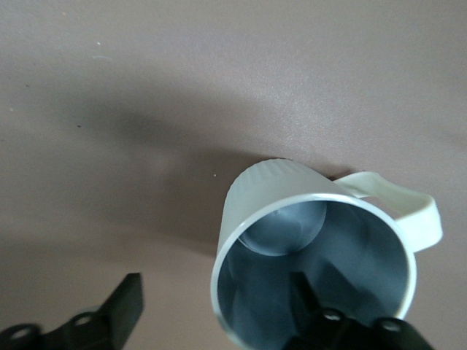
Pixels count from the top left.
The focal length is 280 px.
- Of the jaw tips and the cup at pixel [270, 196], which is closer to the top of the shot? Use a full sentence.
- The cup at pixel [270, 196] is nearer the top of the shot than the jaw tips.
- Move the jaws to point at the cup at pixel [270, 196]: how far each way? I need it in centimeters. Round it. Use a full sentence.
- To line the gripper up with the cup at pixel [270, 196], it should move 2 cm right and 6 cm up.
